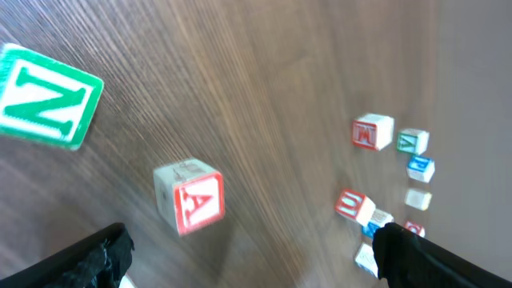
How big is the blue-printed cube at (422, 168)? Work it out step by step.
Actual size ≈ 4.1 cm
Endpoints: (408, 164), (433, 172)
Apparent size = √((433 - 408)² + (172 - 164)²) = 26 px
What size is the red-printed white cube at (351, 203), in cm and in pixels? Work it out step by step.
Actual size ≈ 4.2 cm
Endpoints: (339, 198), (372, 214)
Apparent size = √((372 - 339)² + (214 - 198)²) = 37 px
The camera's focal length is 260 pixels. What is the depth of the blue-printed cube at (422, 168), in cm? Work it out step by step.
Depth = focal length × actual size / apparent size = 260 × 4.1 / 26 = 41.0 cm
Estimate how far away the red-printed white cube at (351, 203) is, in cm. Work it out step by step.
Depth = focal length × actual size / apparent size = 260 × 4.2 / 37 = 29.5 cm
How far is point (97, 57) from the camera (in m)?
0.123
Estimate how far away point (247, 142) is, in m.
0.196
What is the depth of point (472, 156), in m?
0.456
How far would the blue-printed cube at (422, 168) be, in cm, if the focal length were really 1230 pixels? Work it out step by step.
Depth = focal length × actual size / apparent size = 1230 × 4.1 / 26 = 194.0 cm
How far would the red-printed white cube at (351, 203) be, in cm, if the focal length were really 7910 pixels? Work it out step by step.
Depth = focal length × actual size / apparent size = 7910 × 4.2 / 37 = 897.9 cm
